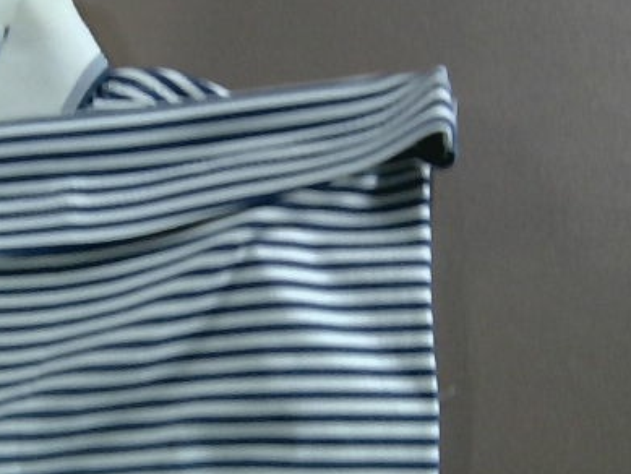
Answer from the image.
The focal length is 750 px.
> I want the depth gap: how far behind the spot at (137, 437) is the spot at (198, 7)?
around 1.7 in
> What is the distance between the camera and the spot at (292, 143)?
around 8.9 in
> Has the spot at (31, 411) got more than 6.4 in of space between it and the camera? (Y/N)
Y
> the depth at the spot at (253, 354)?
around 8.3 in
